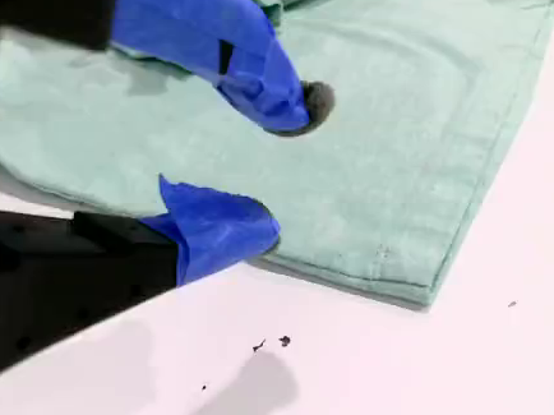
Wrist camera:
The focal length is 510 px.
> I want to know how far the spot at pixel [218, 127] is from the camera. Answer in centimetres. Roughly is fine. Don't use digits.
thirty-two centimetres
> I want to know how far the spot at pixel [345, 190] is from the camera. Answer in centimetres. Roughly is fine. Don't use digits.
twenty-seven centimetres
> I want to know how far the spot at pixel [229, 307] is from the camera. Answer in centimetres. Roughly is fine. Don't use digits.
twenty-four centimetres
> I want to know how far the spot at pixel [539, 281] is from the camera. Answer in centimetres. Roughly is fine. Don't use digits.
twenty-three centimetres
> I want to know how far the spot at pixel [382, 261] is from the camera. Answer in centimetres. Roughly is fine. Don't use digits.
twenty-four centimetres
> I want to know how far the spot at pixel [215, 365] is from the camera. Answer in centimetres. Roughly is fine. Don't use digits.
twenty-three centimetres
